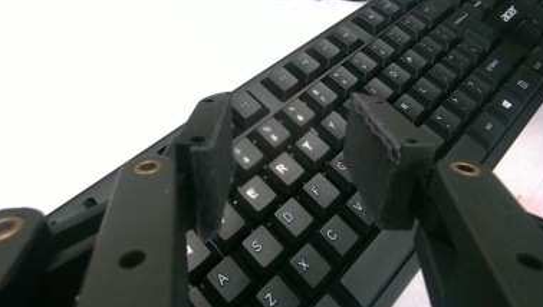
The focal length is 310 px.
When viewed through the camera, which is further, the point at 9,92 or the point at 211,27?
the point at 211,27

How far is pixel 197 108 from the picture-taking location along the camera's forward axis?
0.099 metres

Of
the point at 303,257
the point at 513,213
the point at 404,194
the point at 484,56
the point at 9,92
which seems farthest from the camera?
the point at 484,56

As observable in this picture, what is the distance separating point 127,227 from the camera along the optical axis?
59 mm

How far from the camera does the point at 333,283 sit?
0.133 meters

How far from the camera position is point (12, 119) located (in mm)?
173

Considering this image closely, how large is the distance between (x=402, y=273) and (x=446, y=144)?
0.075m

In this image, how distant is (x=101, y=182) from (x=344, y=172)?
11.4 cm

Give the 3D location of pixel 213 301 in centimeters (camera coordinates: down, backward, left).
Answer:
(5.9, -12.4, 2.3)

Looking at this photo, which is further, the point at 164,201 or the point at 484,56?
the point at 484,56

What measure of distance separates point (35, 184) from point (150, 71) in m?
0.091

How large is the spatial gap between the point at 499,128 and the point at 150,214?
0.192m

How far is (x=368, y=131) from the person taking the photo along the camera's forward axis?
0.094 m

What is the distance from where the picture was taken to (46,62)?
19.5 cm

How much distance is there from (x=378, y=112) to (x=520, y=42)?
7.76 inches

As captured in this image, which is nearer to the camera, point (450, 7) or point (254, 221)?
point (254, 221)

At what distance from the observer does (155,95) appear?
19.0 cm

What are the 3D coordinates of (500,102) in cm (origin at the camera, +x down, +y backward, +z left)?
(-3.0, -18.4, -13.6)

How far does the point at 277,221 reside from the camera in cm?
13.9

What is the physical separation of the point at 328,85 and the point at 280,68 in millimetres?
29

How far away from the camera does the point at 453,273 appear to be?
0.064m

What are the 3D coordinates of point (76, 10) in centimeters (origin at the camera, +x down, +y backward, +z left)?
(-10.4, -22.1, 14.1)

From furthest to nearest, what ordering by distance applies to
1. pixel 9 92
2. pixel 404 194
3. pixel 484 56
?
1. pixel 484 56
2. pixel 9 92
3. pixel 404 194
